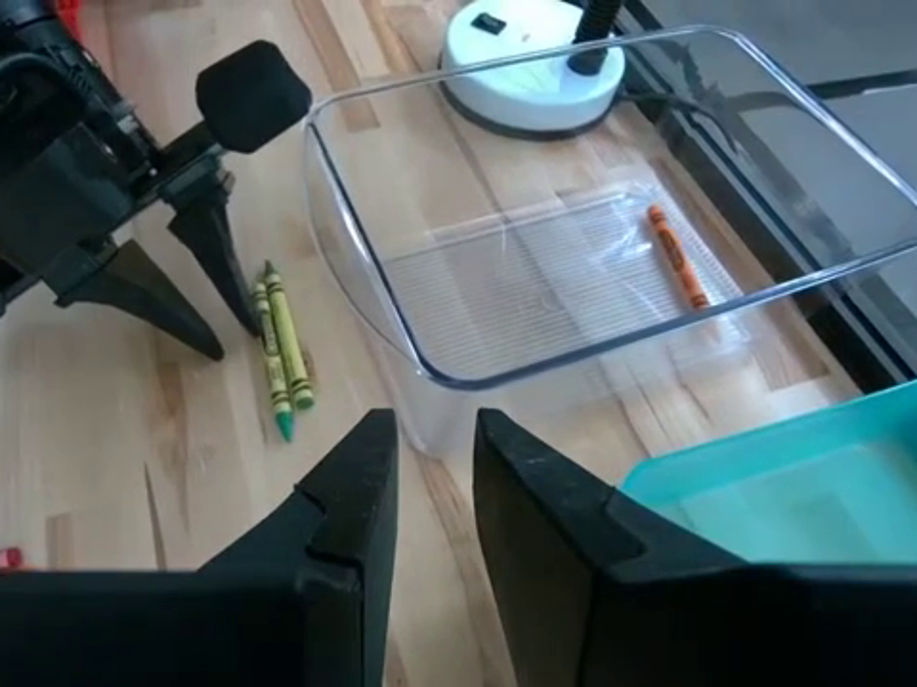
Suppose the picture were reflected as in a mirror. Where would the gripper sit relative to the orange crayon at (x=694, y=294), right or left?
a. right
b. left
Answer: a
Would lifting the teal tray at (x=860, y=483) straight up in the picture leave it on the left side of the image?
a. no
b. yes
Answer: a
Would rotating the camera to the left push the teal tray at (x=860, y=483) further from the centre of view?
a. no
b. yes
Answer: b
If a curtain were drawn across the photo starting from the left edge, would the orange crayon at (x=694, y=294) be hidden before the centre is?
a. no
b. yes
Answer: a
